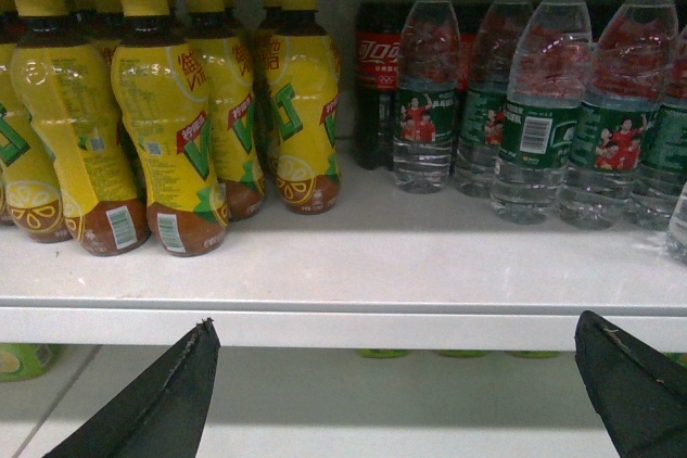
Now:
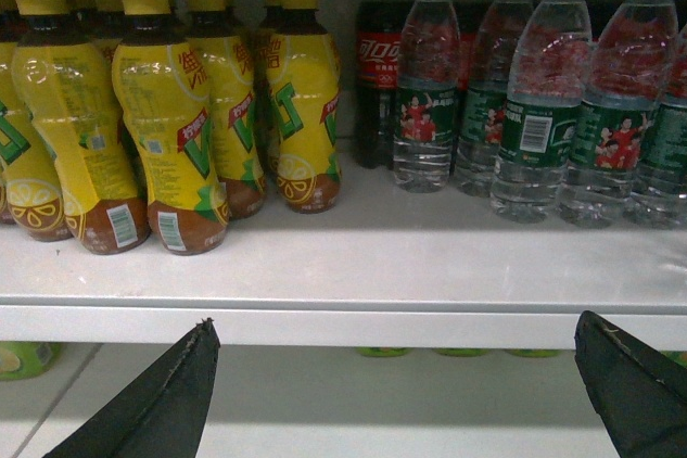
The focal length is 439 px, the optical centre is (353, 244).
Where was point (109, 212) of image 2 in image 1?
[108, 213]
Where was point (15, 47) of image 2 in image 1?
[14, 48]
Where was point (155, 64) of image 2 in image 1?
[154, 65]
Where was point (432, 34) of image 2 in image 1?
[432, 35]
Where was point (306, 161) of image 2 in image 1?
[306, 162]
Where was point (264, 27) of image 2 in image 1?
[263, 28]
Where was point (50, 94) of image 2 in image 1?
[49, 96]
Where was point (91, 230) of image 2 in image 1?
[91, 232]
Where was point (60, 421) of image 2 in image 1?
[59, 422]
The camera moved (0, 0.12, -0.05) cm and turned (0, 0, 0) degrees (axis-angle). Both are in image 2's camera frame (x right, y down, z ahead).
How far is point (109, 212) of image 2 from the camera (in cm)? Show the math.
In image 1: (108, 213)
Lens distortion: small
Corrected for the turn = (108, 213) rotated by (0, 0, 0) degrees = (108, 213)
Disparity in x = 108 - 109 = -1 px, too small to triangulate
Depth by eye ≈ 36.5 cm
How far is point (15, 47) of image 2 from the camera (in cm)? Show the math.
In image 1: (14, 48)
Lens distortion: small
Corrected for the turn = (14, 48) rotated by (0, 0, 0) degrees = (14, 48)
Disparity in x = 14 - 15 = -1 px, too small to triangulate
Depth by eye ≈ 31.3 cm
